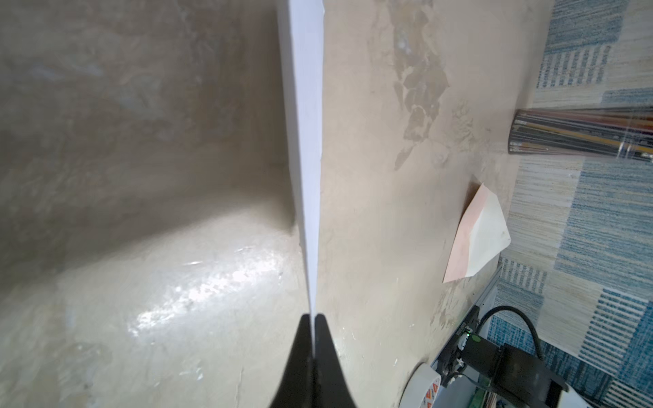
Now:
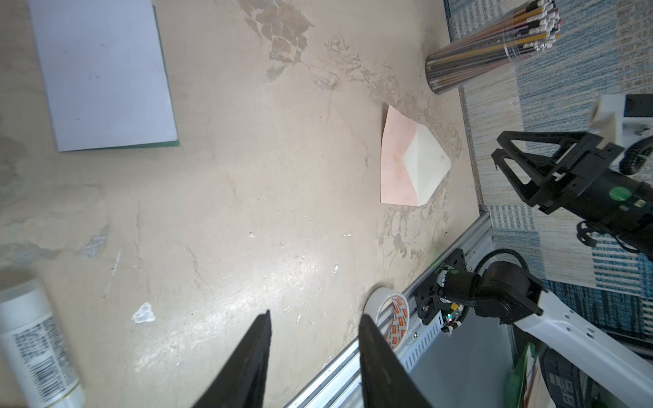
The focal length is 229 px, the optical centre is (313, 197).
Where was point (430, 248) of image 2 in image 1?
[460, 313]
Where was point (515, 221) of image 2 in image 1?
[525, 281]
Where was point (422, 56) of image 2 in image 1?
[513, 111]
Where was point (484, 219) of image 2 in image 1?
[497, 271]
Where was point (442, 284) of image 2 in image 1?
[462, 347]
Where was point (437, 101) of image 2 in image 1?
[508, 161]
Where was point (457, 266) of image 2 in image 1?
[473, 325]
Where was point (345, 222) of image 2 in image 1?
[414, 312]
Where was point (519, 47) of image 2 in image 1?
[636, 153]
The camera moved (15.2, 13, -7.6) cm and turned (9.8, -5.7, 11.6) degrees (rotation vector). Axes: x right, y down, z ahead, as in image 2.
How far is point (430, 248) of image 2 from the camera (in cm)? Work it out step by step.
Same point in image 1: (460, 313)
Lens distortion: small, but non-square pixels can throw off triangulation
Estimated depth ≈ 47.8 cm
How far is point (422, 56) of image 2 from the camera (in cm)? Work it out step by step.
Same point in image 1: (513, 111)
Lens distortion: small, but non-square pixels can throw off triangulation
Estimated depth ≈ 49.3 cm
